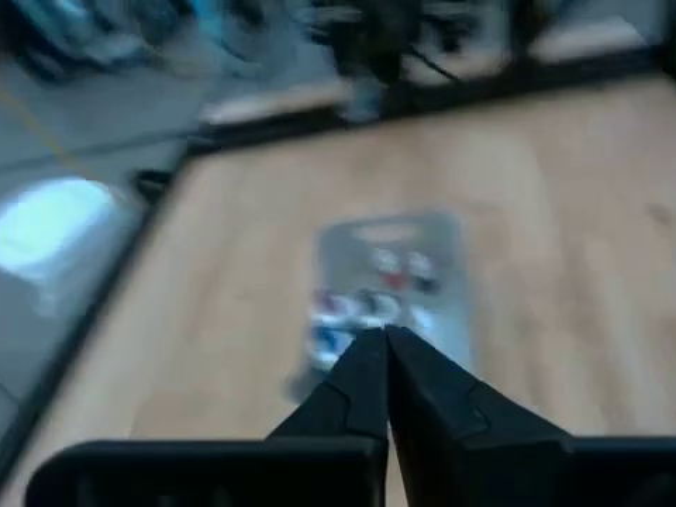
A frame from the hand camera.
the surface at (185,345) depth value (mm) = 501
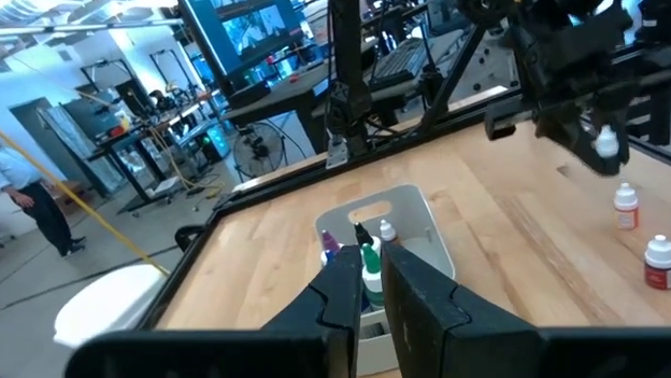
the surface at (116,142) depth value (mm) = 3897
